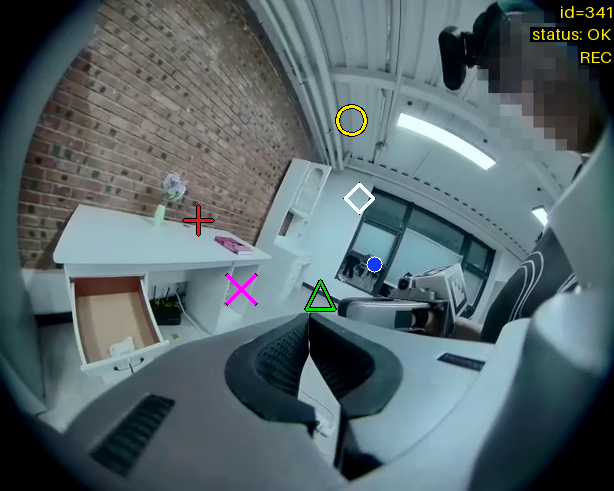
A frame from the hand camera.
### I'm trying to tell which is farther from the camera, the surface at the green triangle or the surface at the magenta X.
surface at the green triangle

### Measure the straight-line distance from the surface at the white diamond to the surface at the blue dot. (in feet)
4.9

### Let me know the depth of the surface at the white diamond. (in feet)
9.9

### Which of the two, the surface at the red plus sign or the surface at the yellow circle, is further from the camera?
surface at the yellow circle

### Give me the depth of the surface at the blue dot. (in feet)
9.9

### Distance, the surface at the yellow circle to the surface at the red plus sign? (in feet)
8.7

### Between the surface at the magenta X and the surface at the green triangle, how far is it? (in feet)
6.5

